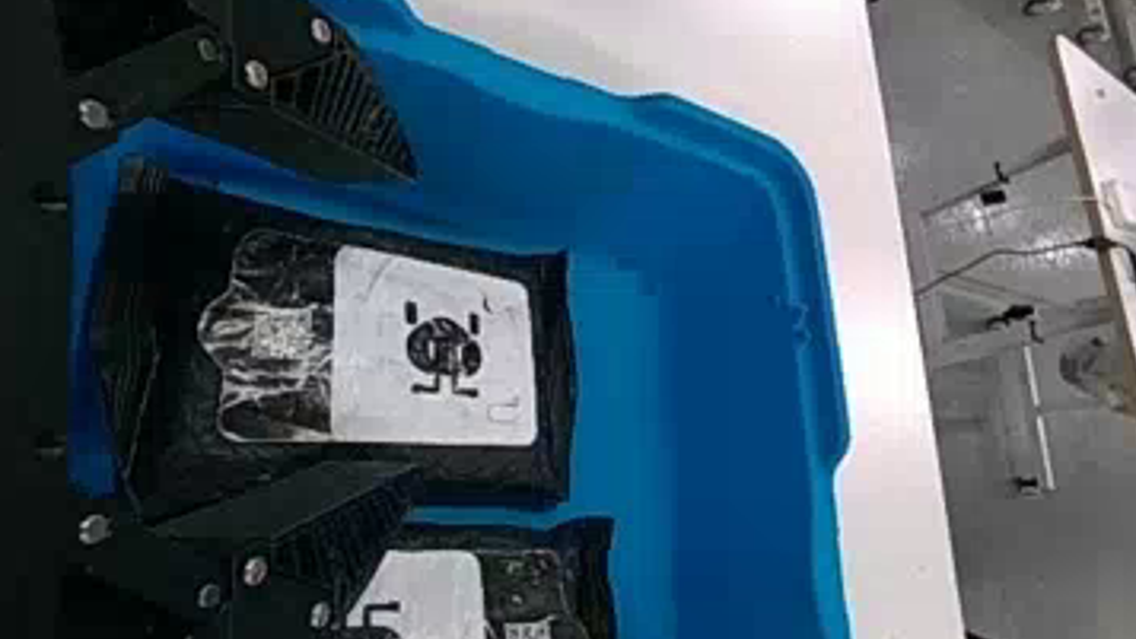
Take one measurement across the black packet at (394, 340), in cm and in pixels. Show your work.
Real size ≈ 13.1 cm
Edge pixels: (90, 340), (571, 340)
Size in pixels = 571 - 90 = 481 px
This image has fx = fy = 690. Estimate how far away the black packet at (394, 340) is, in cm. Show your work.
Distance = focal length * real size / size in pixels = 690 * 13.1 / 481 = 18.8 cm
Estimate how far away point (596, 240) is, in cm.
28.3
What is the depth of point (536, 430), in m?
0.226
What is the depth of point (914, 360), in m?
0.425
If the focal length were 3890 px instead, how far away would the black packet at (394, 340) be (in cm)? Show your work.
Distance = focal length * real size / size in pixels = 3890 * 13.1 / 481 = 105.9 cm
